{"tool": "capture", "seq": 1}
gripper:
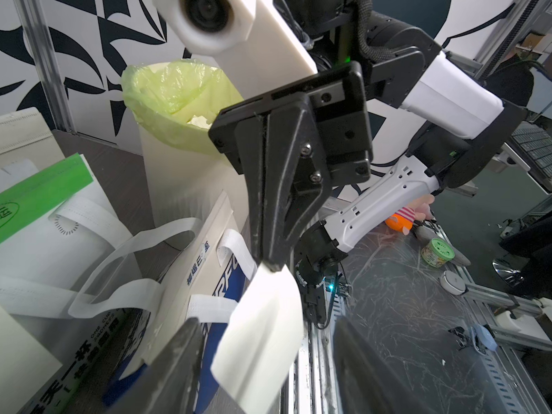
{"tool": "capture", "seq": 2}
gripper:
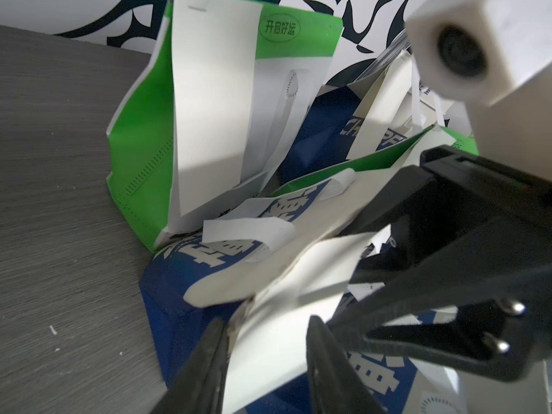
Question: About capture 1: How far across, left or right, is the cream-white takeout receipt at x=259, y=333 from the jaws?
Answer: 0.2 centimeters to the left

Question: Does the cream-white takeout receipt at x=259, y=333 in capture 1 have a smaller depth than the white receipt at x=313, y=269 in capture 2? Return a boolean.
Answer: true

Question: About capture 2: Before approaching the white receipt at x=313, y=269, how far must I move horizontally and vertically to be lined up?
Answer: 2.5 centimeters to the right, 0.4 centimeters up

